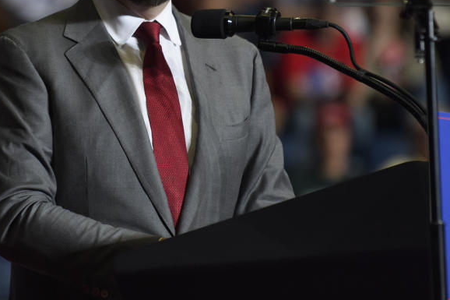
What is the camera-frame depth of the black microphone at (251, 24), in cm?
696.9
